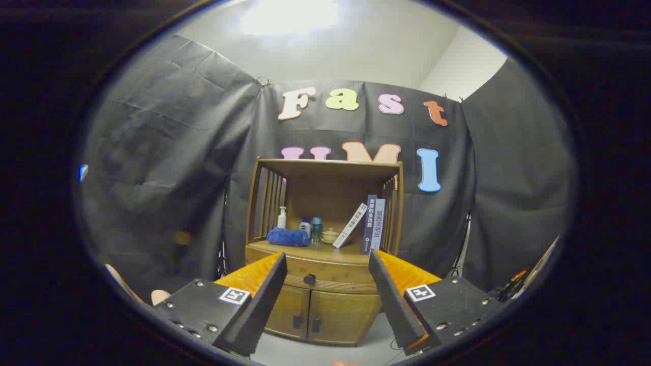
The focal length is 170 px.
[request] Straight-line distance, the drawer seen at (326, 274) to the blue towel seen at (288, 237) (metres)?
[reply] about 0.240 metres
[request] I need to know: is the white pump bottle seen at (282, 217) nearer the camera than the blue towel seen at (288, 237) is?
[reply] no
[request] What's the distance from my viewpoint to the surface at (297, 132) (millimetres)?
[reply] about 1048 millimetres
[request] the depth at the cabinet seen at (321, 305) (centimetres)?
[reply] about 45.6 centimetres
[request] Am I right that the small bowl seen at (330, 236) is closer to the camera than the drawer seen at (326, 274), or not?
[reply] no
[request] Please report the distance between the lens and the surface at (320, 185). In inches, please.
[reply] about 35.8 inches
